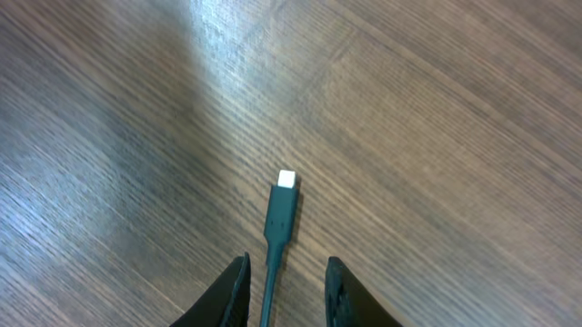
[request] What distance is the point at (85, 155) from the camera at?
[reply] 13.5cm
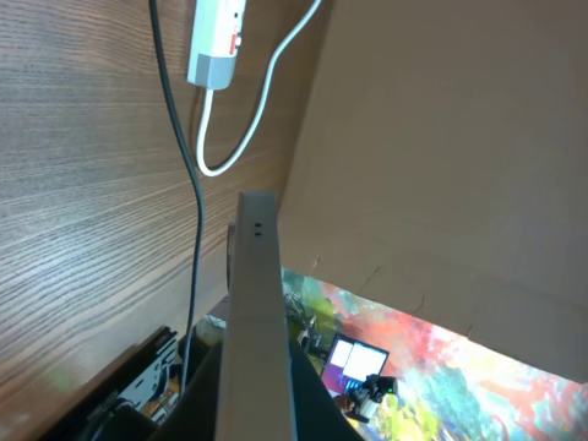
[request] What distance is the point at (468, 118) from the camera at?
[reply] 69.0cm
